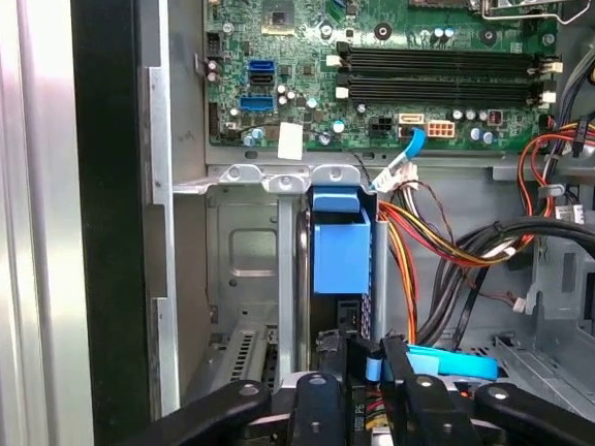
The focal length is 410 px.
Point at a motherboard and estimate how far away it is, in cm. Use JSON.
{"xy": [363, 48], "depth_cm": 28.3}
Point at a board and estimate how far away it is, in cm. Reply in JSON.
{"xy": [269, 12], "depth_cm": 28.1}
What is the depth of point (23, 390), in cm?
31.6
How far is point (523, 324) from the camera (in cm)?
33.2
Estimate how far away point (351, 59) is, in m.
0.28
